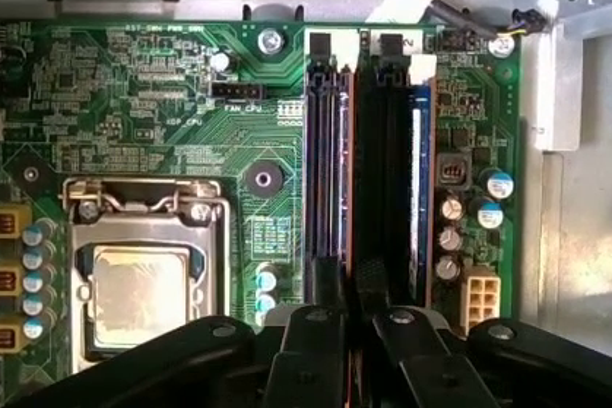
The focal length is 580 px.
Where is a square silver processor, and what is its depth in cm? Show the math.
Position in the image: (138, 282)
Edges: (92, 298), (189, 298)
Size in the image = 189 - 92 = 97 px
Real size ≈ 3.1 cm
Depth = focal length * real size / size in the image = 580 * 3.1 / 97 = 18.5 cm
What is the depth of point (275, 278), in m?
0.180
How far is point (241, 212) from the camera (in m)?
0.184
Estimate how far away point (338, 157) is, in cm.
16.4
